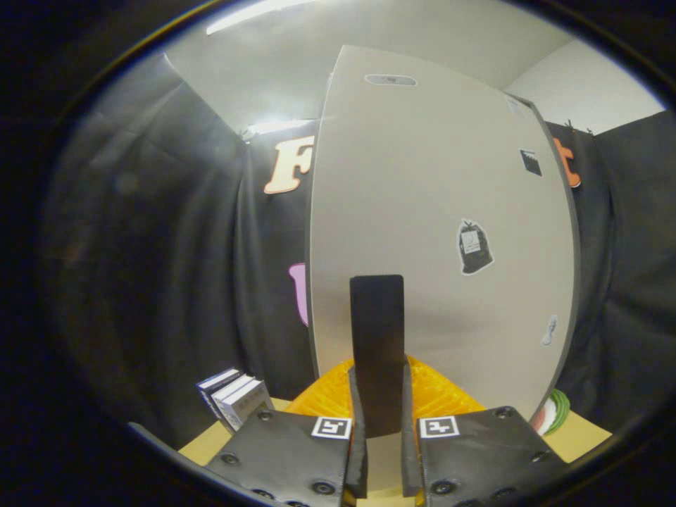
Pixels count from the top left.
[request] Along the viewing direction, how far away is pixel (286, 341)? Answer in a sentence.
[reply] From where the picture was taken, pixel (286, 341) is about 83.5 cm away.
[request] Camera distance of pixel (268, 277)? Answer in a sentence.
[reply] The camera is separated from pixel (268, 277) by 87.9 cm.
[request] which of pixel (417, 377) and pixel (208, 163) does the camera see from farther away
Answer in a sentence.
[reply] In terms of distance to the camera, between pixel (417, 377) and pixel (208, 163) the larger belongs to pixel (208, 163).
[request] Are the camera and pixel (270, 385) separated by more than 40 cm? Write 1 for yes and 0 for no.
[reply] 1
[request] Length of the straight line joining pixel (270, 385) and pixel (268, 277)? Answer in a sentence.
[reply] The distance from pixel (270, 385) to pixel (268, 277) is 54.2 cm.
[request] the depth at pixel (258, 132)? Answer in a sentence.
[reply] Pixel (258, 132) sits 103.2 cm from the camera.
